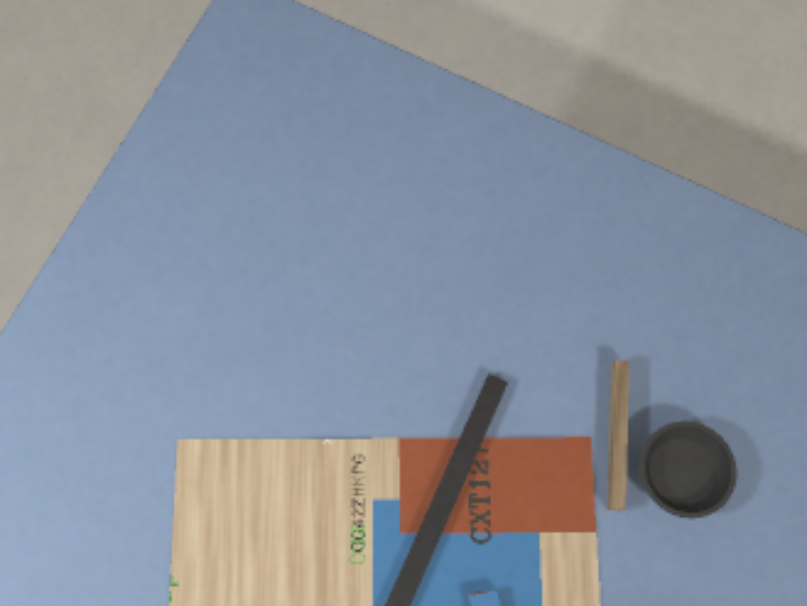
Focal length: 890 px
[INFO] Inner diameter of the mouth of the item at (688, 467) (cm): 5.7
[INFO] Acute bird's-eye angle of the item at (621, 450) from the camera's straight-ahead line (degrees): 4
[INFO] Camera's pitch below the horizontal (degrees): 73
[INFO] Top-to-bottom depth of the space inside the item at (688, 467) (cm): 1.1
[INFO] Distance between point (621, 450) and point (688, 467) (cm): 4.8
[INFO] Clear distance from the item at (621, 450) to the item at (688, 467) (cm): 0.8
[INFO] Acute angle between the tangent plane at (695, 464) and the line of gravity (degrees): 90
